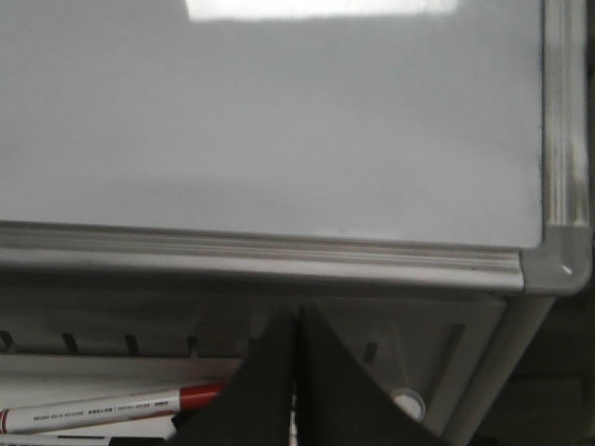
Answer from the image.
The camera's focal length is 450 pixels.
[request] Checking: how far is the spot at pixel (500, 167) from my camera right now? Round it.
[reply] 20 cm
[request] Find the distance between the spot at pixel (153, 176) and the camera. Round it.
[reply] 19 cm
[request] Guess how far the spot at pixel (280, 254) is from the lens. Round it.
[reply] 19 cm
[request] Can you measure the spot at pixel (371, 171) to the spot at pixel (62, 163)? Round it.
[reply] 13 cm
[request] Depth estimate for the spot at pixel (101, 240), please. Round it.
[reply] 19 cm
